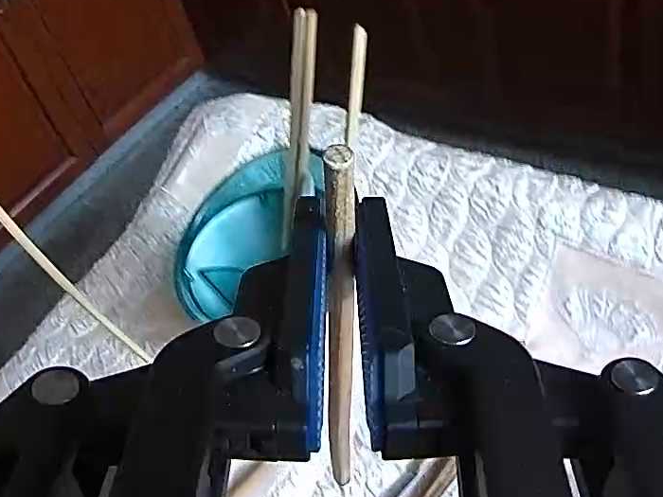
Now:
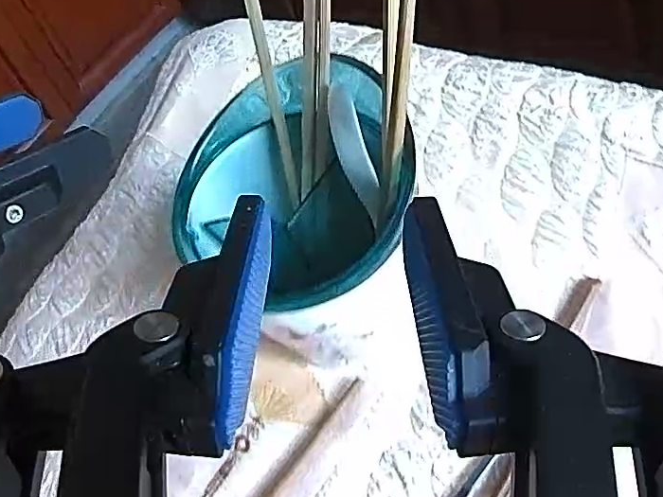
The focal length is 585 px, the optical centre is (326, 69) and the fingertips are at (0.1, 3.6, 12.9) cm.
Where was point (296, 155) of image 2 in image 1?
[279, 223]
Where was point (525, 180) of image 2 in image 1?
[470, 254]
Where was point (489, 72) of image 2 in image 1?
[449, 161]
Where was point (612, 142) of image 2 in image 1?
[545, 228]
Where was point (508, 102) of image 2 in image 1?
[461, 188]
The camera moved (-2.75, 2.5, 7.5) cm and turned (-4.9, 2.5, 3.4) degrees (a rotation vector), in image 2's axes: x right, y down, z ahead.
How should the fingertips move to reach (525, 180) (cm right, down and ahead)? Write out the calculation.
In image 1: (470, 254)
Lens distortion: significant, but it mostly cancels in the depth
Without the rotation = (470, 254) rotated by (4.9, -2.5, -3.4) degrees = (449, 191)
Parallax in x = 449 - 525 = -76 px
Pixels from centre = 449 - 326 = 123 px
Depth = (focal length × move right - pixels from centre × move ahead) / parallax = (585 × (-2.75) - 123 × 7.5) / (-76) = (-1608.75 - 922.5) / (-76) = -2531.25 / (-76) = 33.3 cm
Right of the camera ≈ 11.9 cm
Down from the camera ≈ 6.7 cm
From the fingertips = (right, down, depth) - fingertips = (11.9, 6.7, 33.3) - (0.1, 3.6, 12.9) = (11.8, 3.1, 20.4) cm
Between the fingers? no
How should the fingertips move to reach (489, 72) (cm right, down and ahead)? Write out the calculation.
In image 1: (449, 161)
Lens distortion: small
Without the rotation = (449, 161) rotated by (4.9, -2.5, -3.4) degrees = (425, 103)
Parallax in x = 425 - 489 = -64 px
Pixels from centre = 425 - 326 = 99 px
Depth = (focal length × move right - pixels from centre × move ahead) / parallax = (585 × (-2.75) - 99 × 7.5) / (-64) = (-1608.75 - 742.5) / (-64) = -2351.25 / (-64) = 36.7 cm
Right of the camera ≈ 10.5 cm
Down from the camera ≈ 0.2 cm
From the fingertips = (right, down, depth) - fingertips = (10.5, 0.2, 36.7) - (0.1, 3.6, 12.9) = (10.4, -3.4, 23.8) cm
Between the fingers? no
